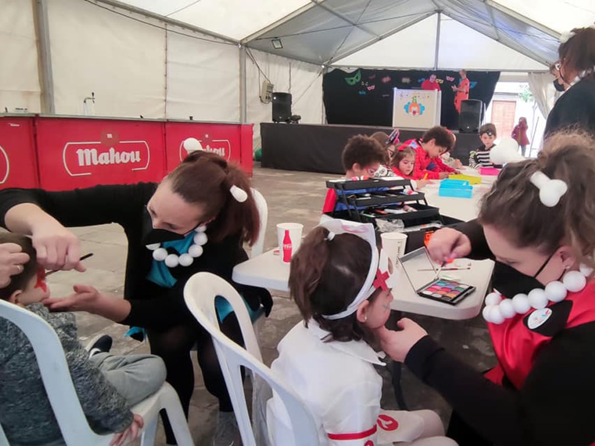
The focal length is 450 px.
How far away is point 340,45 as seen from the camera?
1320 centimetres

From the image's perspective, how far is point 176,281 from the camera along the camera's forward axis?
1600 mm

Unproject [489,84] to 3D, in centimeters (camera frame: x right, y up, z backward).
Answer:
(541, 389, -1275)

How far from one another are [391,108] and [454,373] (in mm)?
13848

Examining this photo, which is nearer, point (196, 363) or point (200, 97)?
point (196, 363)

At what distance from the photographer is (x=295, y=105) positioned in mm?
13735

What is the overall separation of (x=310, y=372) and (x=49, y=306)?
0.70m

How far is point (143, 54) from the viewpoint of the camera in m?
8.32

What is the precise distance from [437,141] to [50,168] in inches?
167

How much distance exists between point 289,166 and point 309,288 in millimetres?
9545

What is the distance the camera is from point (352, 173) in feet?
10.0

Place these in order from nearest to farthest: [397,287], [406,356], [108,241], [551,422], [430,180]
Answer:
[551,422]
[406,356]
[397,287]
[430,180]
[108,241]

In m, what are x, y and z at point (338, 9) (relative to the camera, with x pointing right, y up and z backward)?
(0.93, 4.84, -10.27)

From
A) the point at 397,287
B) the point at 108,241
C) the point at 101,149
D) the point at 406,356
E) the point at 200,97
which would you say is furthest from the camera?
the point at 200,97

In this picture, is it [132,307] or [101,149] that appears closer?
[132,307]

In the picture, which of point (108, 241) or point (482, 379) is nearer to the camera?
point (482, 379)

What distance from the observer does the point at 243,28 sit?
10226 mm

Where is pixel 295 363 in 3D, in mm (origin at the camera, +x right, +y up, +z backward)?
(-5, -327, -1052)

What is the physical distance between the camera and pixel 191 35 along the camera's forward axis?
9.43 metres

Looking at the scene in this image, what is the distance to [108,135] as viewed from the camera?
19.1 feet

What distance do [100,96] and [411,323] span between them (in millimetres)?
7721

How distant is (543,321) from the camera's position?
33.1 inches

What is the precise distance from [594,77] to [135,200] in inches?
96.4
